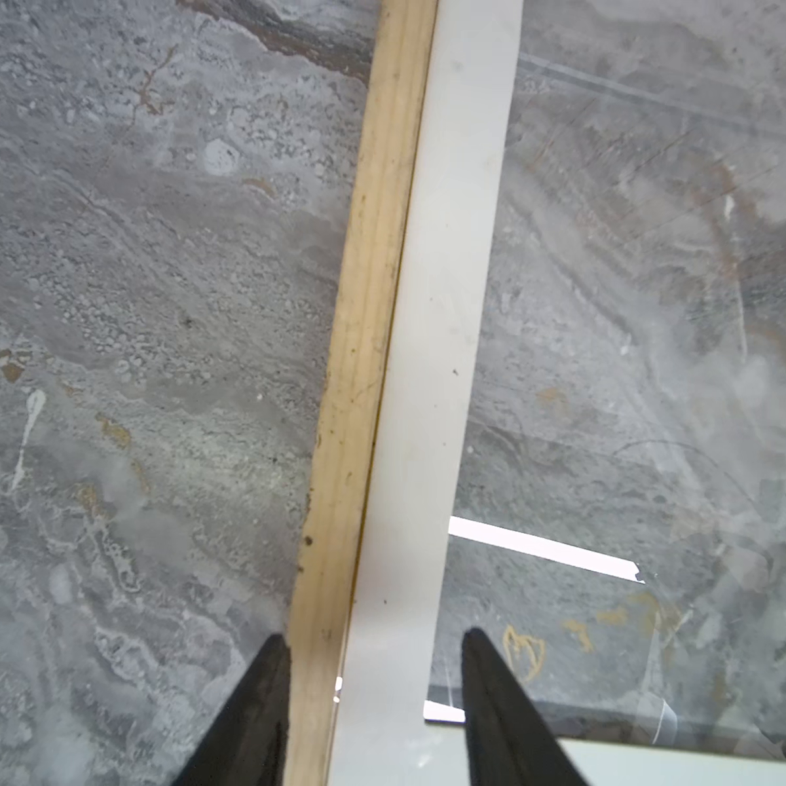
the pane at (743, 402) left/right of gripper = right
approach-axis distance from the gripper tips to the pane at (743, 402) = 6.3 cm
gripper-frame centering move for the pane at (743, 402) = right: 11.9 cm and up: 2.6 cm
